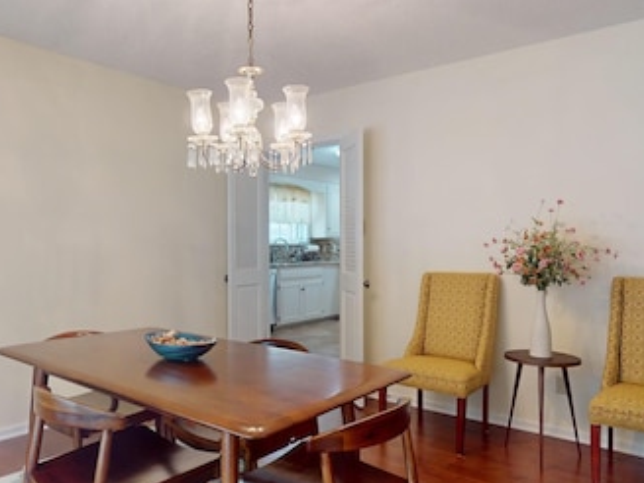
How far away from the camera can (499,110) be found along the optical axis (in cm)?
359

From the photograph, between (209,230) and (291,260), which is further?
(291,260)

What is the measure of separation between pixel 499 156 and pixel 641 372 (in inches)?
57.8

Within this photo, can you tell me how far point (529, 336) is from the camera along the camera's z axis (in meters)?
3.49

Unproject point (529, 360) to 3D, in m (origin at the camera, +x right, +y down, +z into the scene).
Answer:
(1.12, 0.65, 3.07)

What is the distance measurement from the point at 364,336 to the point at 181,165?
1914mm

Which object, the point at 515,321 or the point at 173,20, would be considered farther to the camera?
the point at 515,321

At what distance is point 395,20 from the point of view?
302 cm

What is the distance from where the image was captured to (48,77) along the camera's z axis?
131 inches

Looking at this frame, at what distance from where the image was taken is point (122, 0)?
105 inches

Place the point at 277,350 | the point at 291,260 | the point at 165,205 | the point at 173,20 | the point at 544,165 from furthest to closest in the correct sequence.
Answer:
the point at 291,260
the point at 165,205
the point at 544,165
the point at 173,20
the point at 277,350

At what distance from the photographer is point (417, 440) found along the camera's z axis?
3300 millimetres

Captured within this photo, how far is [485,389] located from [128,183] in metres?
2.75

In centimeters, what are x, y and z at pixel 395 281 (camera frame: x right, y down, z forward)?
(52, 30, 405)

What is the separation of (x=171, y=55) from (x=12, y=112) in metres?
1.03

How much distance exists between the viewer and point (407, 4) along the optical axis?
2.83 m

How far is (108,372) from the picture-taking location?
6.11ft

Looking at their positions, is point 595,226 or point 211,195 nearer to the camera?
point 595,226

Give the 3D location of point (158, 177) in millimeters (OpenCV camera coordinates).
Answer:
(-1243, -477, 4015)

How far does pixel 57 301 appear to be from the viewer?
338 centimetres

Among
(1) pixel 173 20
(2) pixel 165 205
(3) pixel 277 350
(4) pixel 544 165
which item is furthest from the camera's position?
(2) pixel 165 205

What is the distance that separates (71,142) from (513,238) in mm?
2902

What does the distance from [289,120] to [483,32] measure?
1.60 meters
